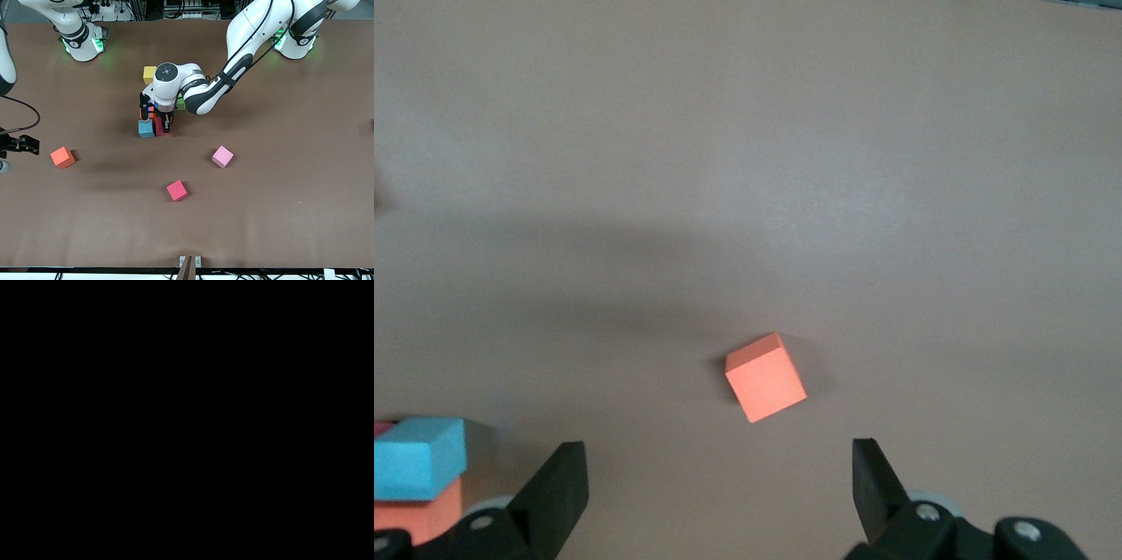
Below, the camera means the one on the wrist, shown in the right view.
[INFO] sensor-to-surface at x=786, y=104 distance: 47.0 cm.
[INFO] distance the surface at x=656, y=160 to the lone orange block at pixel x=766, y=377: 25.1 cm.
[INFO] the surface at x=1010, y=251 depth value: 50.1 cm.
